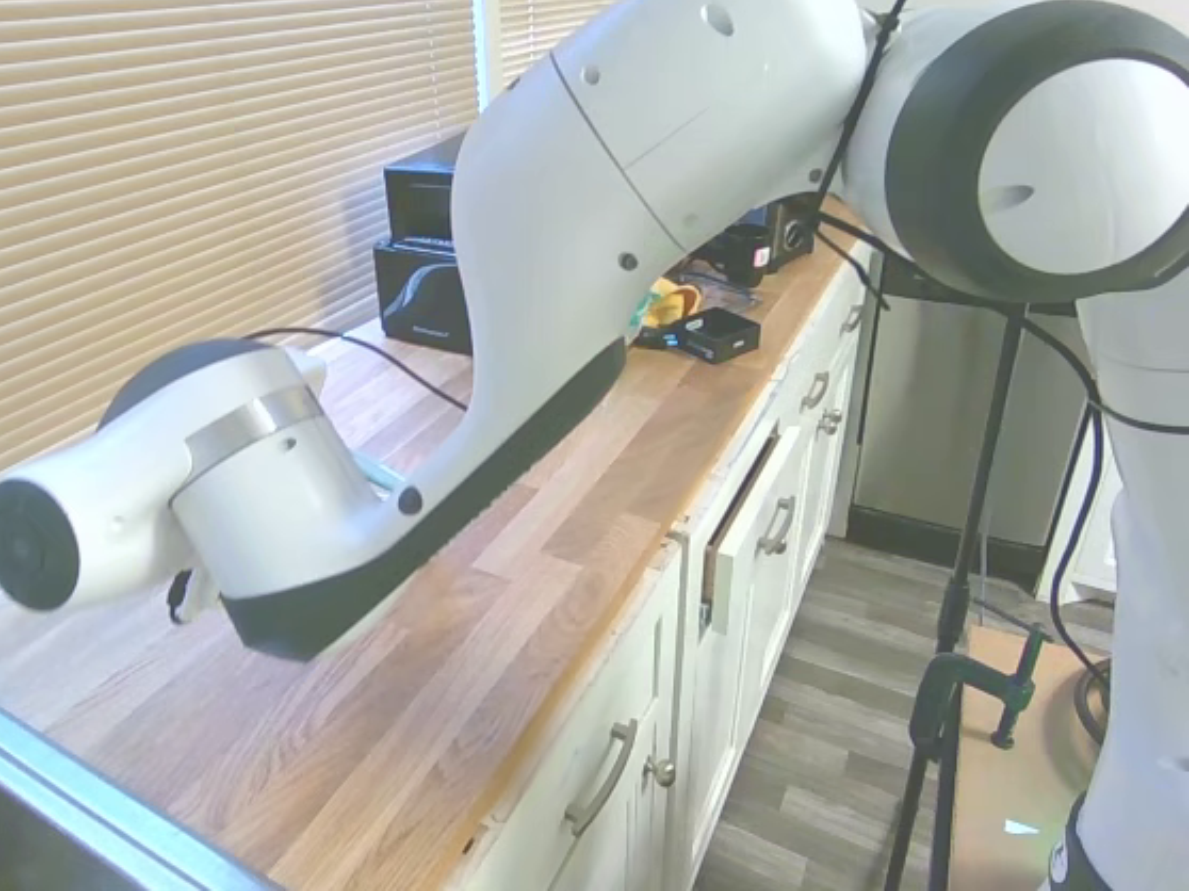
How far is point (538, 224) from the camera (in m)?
0.337
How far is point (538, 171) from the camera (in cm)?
33.2
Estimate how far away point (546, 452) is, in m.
0.383
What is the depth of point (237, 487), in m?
0.420
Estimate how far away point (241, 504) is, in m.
0.419
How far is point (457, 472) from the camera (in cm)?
38.9
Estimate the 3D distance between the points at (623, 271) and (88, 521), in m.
0.279
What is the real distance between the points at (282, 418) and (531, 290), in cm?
16.3
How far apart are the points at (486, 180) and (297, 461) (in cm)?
18.0
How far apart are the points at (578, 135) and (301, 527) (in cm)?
23.3
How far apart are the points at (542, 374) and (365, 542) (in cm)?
12.9
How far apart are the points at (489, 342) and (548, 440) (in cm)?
5.2
